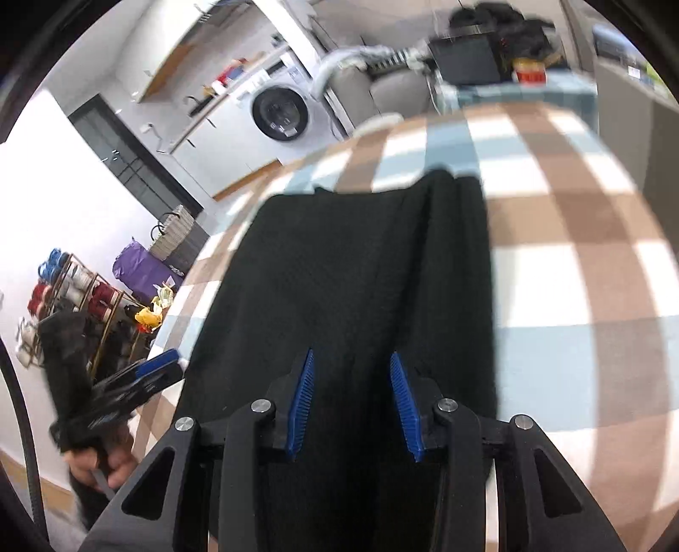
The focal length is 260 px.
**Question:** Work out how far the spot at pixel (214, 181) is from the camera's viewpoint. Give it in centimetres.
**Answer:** 270.5

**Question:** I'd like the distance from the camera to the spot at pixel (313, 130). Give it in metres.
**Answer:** 1.824

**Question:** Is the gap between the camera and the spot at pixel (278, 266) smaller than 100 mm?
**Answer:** No.

